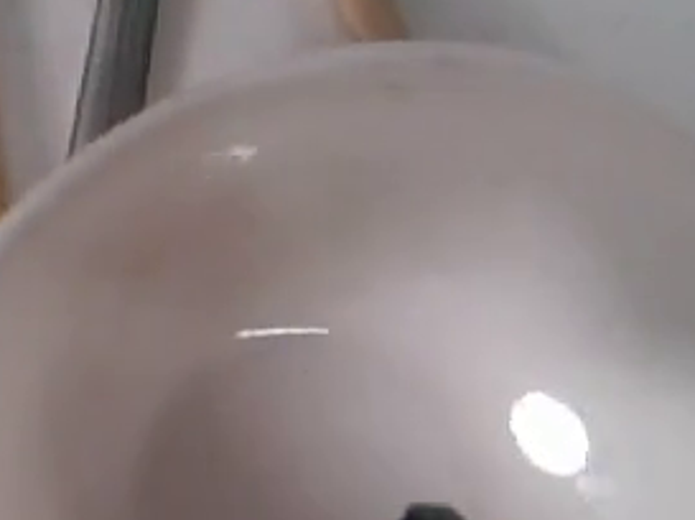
Prompt: From where this photo was taken, how far away is the surface at [294, 52]? Round it.
Response: 18 centimetres

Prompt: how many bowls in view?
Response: one

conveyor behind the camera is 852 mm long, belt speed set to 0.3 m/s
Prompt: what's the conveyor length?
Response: 852 mm

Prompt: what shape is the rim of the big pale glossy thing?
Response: round, curved

Prompt: So how far away from us is the bowl near [449, 345] in this picture? Round it.
Response: 17 centimetres

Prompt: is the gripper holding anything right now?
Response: Can't tell, only a small dark tip shows at the bottom edge and no grip is visible.

